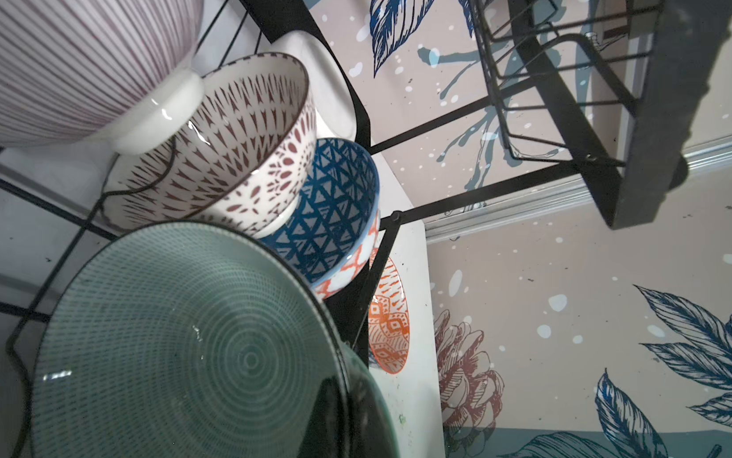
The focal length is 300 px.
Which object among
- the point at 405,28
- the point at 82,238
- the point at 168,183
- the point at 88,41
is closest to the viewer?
the point at 88,41

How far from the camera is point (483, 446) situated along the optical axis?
0.56 meters

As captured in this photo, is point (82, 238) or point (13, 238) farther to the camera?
point (82, 238)

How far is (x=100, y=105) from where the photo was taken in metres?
0.09

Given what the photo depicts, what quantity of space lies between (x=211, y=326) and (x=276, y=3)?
0.896 ft

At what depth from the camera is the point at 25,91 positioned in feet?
0.23

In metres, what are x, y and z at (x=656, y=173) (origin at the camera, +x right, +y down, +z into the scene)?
(0.129, -0.023, 0.142)

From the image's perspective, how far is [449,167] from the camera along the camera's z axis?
27.34 inches

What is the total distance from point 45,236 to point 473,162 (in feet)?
2.27

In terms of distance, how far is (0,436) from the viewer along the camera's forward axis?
0.10 meters

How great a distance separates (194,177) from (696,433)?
0.70 m

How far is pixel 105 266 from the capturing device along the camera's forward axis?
0.10 meters

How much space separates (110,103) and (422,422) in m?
0.52

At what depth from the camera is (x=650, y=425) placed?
483mm

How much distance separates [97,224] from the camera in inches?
5.67

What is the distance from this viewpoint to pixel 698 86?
0.355ft

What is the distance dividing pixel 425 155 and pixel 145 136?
60.7cm

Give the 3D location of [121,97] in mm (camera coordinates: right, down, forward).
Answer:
(-79, -40, 90)

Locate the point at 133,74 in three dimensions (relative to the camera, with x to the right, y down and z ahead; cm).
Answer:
(-7.3, -4.5, 8.7)

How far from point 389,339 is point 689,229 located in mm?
612

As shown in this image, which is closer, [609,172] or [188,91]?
[188,91]

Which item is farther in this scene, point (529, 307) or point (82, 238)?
point (529, 307)

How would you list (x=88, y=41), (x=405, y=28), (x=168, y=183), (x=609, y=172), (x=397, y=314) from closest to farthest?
(x=88, y=41) → (x=168, y=183) → (x=609, y=172) → (x=397, y=314) → (x=405, y=28)
